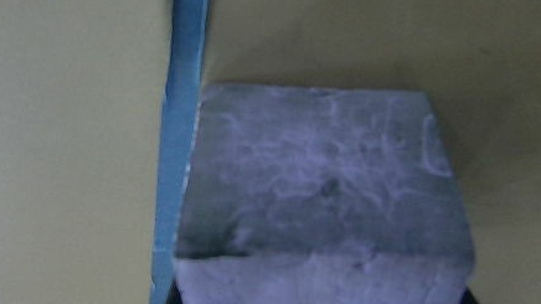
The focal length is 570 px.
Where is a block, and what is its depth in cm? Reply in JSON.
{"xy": [323, 259], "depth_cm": 11.1}
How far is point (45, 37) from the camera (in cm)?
15.6
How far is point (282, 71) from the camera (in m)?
0.158
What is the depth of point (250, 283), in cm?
11.3
